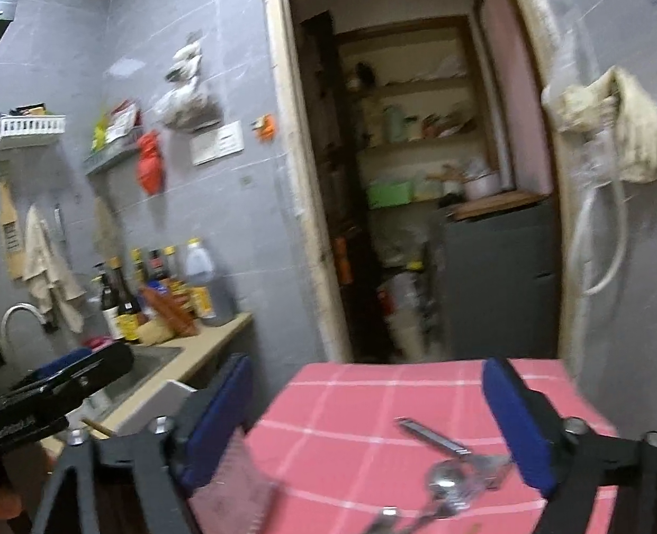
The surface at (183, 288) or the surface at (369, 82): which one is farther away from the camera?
surface at (369, 82)

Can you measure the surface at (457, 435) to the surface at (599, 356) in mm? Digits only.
739

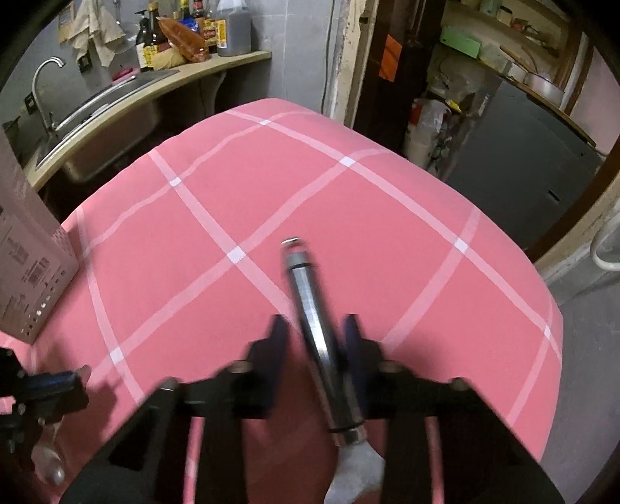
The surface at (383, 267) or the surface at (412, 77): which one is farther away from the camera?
surface at (412, 77)

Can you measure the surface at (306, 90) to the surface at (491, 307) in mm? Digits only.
644

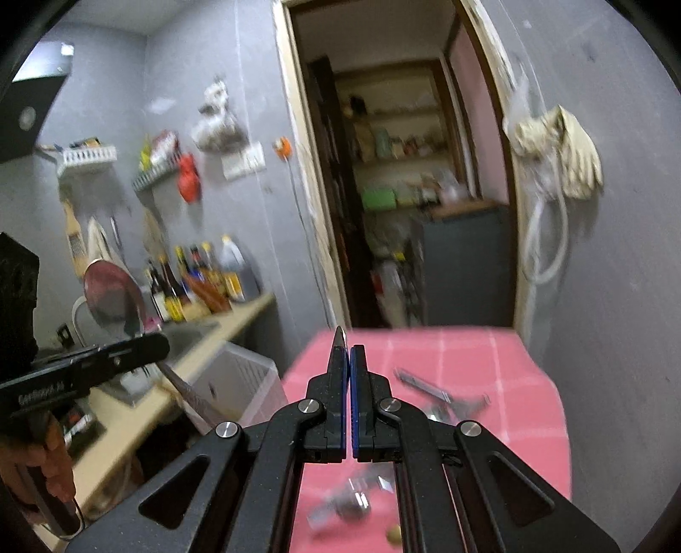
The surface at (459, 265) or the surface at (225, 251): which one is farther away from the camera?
surface at (459, 265)

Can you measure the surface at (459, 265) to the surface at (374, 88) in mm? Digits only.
1647

